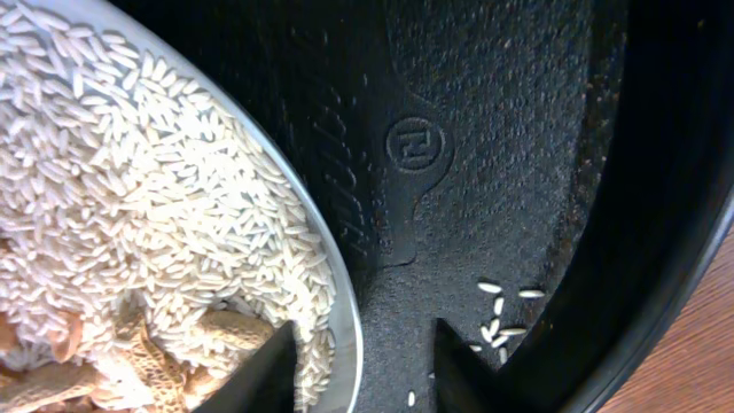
### What forward advance puts the fingertips level with the plate at column 348, row 316? (in centimetres)
1.4 centimeters

### What is the lateral distance, with direction, from the gripper tips to the plate at column 348, row 316? (in centimetres)
left: 0.5 centimeters

